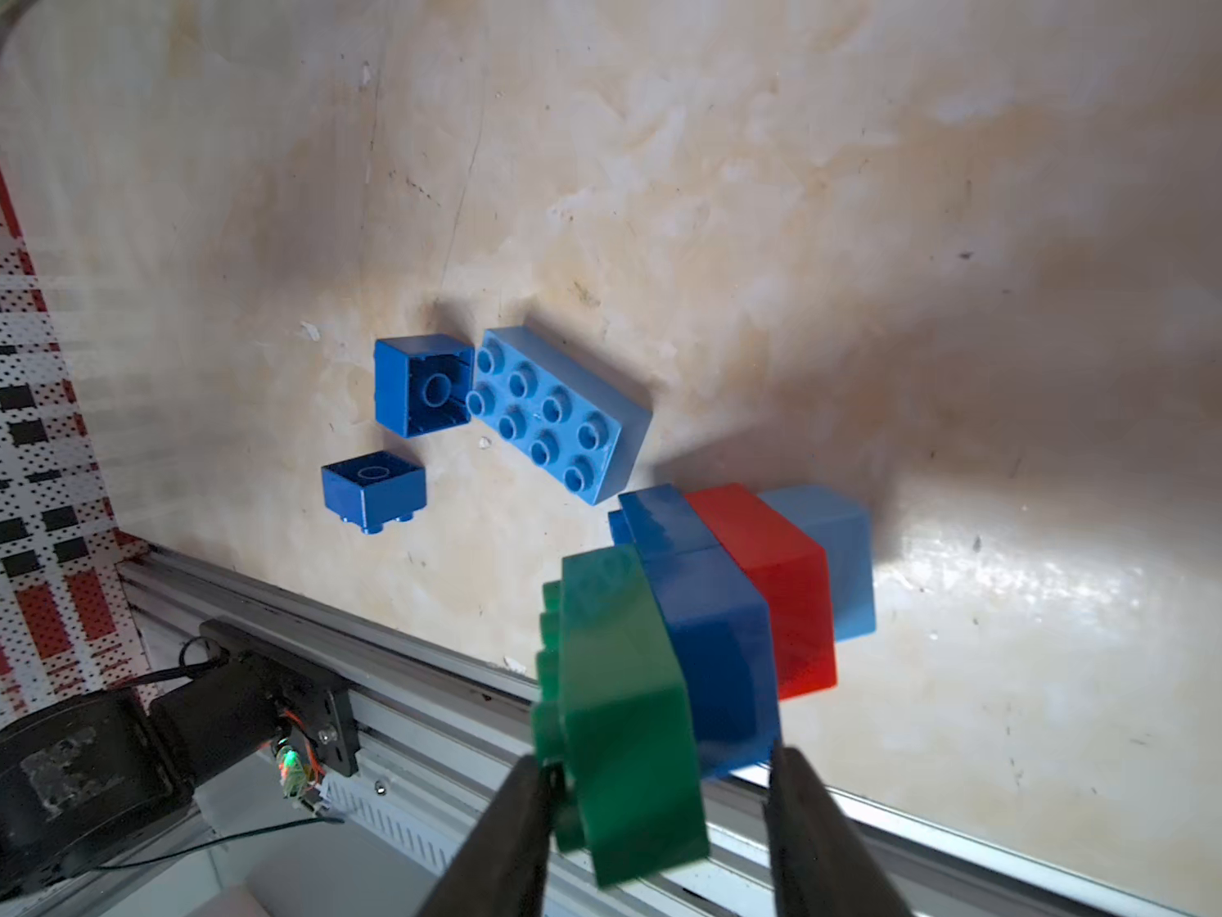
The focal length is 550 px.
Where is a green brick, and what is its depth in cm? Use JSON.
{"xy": [613, 718], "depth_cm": 8.3}
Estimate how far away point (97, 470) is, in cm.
54.9
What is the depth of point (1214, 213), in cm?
11.2
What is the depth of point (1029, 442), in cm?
13.8
